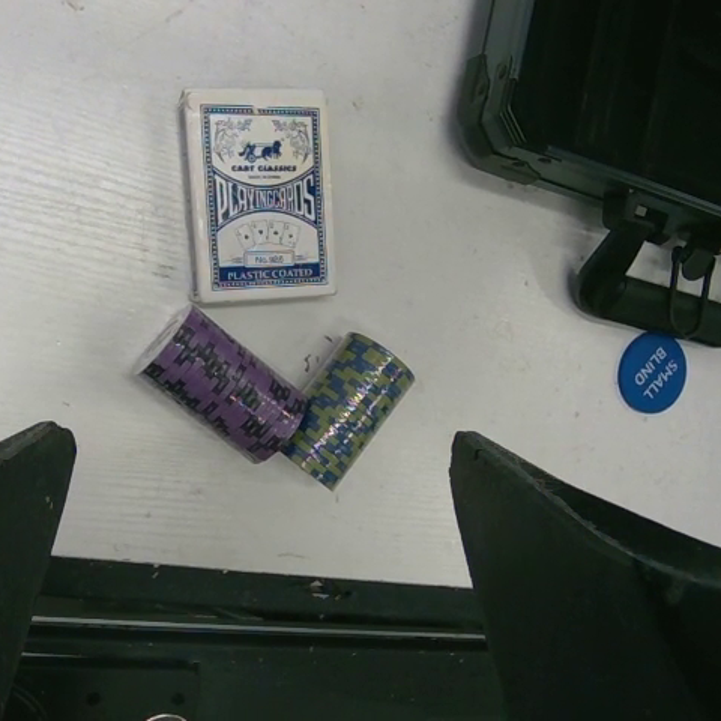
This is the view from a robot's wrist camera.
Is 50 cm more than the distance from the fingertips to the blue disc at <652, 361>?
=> Yes
